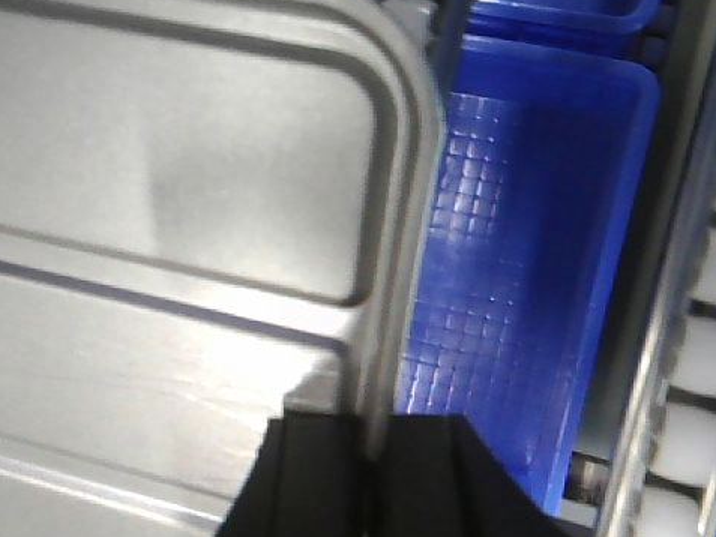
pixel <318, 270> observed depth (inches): 5
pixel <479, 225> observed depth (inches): 30
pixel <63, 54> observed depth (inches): 5
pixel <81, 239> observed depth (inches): 5
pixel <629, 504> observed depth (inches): 11
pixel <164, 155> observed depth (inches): 5
